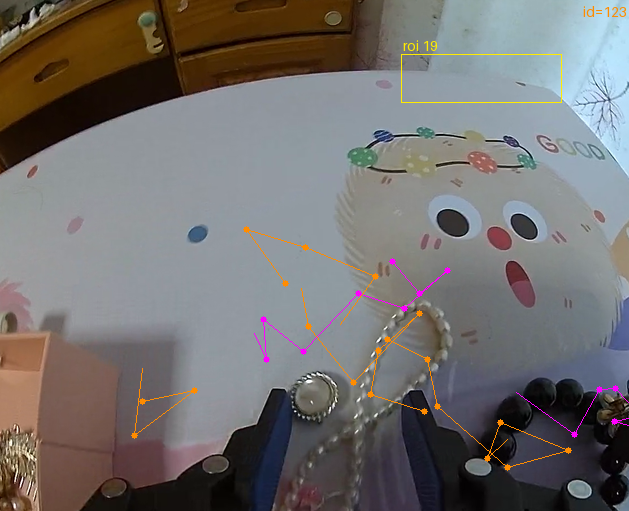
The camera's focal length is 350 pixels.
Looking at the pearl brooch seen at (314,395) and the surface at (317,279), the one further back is the surface at (317,279).
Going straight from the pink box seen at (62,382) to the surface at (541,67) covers 46 cm.
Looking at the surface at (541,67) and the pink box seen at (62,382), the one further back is the surface at (541,67).
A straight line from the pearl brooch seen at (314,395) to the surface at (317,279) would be 5 cm long.
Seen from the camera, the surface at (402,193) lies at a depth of 18 cm.
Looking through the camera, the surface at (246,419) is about 12 cm away.
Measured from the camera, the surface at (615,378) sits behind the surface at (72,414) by 3 cm.
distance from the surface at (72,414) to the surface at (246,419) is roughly 7 cm
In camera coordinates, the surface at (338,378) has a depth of 13 cm.
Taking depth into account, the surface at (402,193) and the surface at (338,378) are 10 cm apart.
